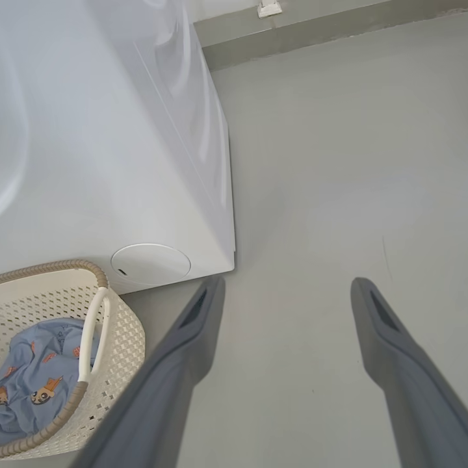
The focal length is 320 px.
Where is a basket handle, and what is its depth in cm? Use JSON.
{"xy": [88, 332], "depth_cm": 33.2}
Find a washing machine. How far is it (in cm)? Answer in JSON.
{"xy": [51, 158], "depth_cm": 30.2}
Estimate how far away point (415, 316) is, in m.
0.422
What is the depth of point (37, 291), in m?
0.449
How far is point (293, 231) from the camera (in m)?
0.543
